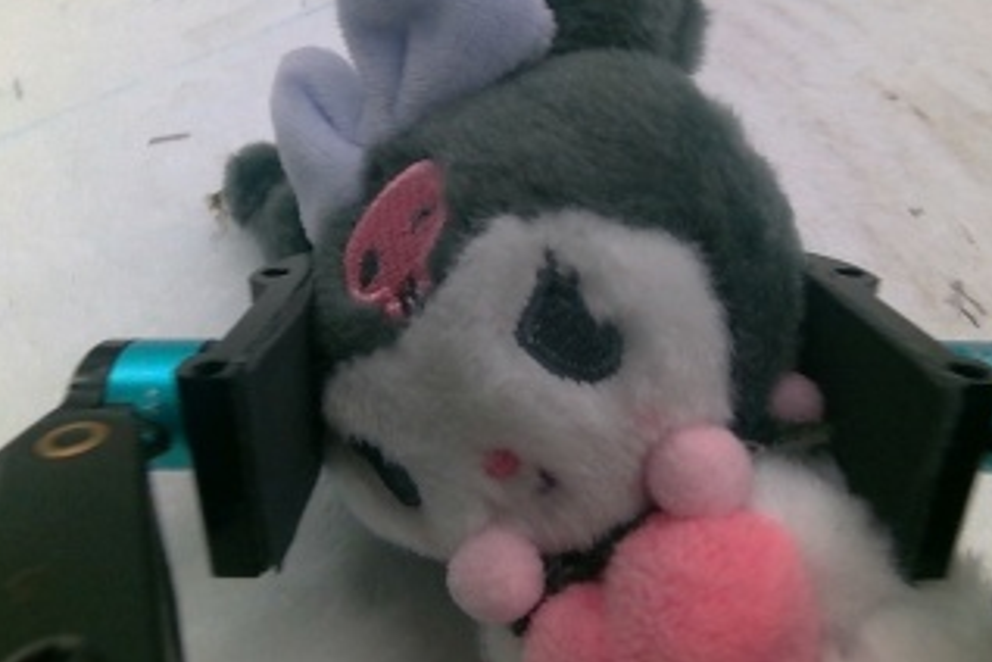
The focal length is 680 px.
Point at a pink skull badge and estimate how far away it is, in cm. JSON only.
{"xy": [394, 235], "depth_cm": 7.9}
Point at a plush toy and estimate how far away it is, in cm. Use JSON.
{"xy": [566, 370], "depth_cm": 7.3}
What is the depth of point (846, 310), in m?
0.081
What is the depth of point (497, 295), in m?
0.073
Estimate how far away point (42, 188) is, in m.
0.136
